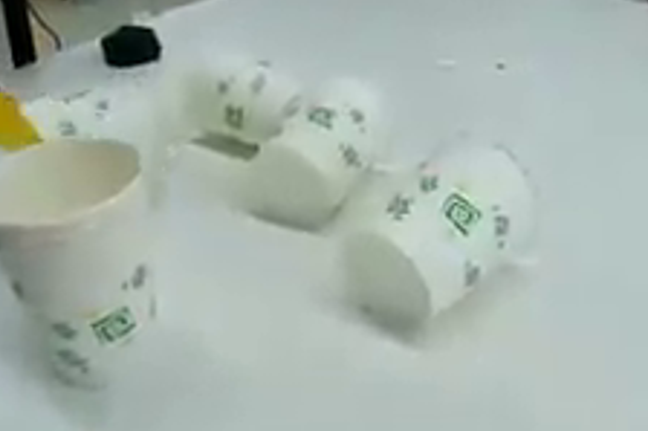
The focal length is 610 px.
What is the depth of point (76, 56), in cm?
70.3
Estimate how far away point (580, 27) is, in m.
0.778
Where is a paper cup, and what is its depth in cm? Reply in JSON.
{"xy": [299, 180], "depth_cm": 33.7}
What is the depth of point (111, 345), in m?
0.241
